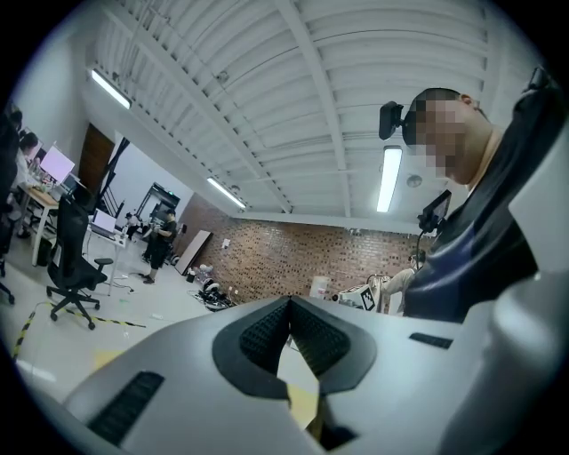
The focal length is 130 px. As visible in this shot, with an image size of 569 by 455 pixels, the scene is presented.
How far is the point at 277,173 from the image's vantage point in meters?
2.494

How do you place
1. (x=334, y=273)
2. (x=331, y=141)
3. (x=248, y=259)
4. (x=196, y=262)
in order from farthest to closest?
1. (x=196, y=262)
2. (x=248, y=259)
3. (x=334, y=273)
4. (x=331, y=141)

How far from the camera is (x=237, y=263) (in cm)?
348.7

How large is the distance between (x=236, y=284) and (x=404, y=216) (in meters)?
4.100

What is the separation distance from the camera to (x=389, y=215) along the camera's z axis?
231.3 cm

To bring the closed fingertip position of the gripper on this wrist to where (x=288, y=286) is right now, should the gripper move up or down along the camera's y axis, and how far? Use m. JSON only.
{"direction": "down", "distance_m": 1.142}

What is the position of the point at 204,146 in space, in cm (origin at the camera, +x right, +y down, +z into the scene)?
(-165.2, -165.7, 218.7)

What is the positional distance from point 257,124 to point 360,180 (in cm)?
180.0

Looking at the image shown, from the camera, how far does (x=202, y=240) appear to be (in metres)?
4.486

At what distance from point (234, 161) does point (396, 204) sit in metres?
3.229

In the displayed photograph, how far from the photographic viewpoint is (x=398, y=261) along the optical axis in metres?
1.946

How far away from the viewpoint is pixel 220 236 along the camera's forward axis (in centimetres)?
428.2

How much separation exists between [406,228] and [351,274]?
1405 millimetres

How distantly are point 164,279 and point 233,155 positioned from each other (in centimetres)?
336.2

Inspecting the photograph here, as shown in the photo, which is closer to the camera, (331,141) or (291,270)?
(331,141)

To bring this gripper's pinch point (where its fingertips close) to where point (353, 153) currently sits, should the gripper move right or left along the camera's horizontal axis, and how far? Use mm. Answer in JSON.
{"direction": "right", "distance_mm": 904}

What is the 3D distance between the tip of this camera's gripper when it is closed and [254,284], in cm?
324.1

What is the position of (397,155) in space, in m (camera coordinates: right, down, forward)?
(1.076, -0.719, 0.987)

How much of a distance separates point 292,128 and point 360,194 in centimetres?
162.7

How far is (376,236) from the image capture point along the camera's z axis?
2.311 metres

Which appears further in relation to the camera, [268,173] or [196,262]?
[196,262]

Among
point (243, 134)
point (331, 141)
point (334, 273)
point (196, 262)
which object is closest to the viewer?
point (331, 141)

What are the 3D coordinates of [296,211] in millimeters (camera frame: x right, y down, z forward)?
(252, -468, 3477)

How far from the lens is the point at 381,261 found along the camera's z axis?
2090 millimetres

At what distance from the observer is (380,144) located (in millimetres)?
1310

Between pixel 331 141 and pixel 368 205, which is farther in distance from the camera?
pixel 368 205

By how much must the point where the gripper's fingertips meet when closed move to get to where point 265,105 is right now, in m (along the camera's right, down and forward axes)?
(-0.273, -1.584, 1.193)
